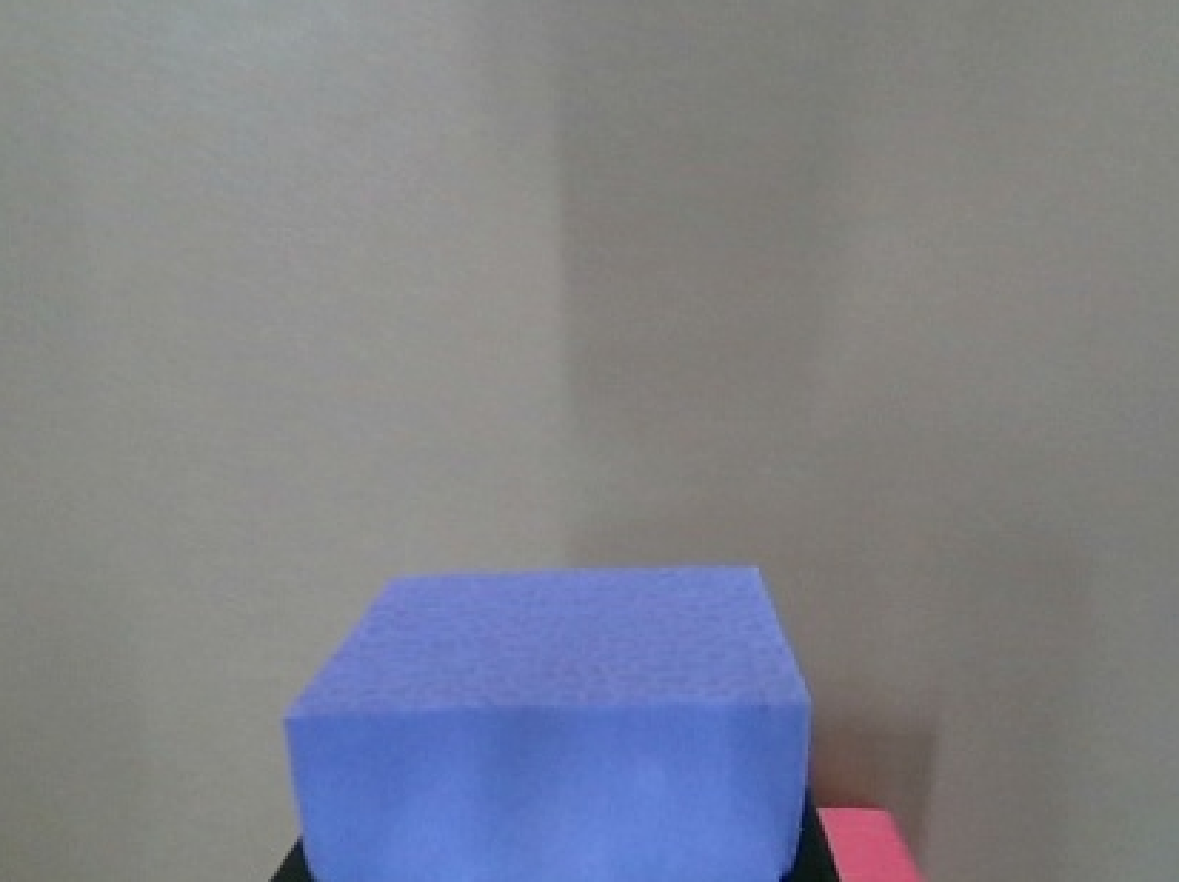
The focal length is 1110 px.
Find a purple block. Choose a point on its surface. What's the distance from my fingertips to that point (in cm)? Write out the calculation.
Where the fingertips would meet: pixel (567, 837), depth ≈ 16.4 cm
Purple block: pixel (549, 766), depth ≈ 12.6 cm
Forward = object depth - fingertip depth = 12.6 - 16.4 = -3.8 cm
Right of the fingertips ≈ 0.0 cm
Down from the fingertips ≈ -2.2 cm
Distance = √(forward² + right² + down²) = √((-3.8)² + 0.0² + (-2.2)²) = 4.4 cm
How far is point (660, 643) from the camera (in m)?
0.146
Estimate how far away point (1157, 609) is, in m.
0.320
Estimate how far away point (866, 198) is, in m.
0.288
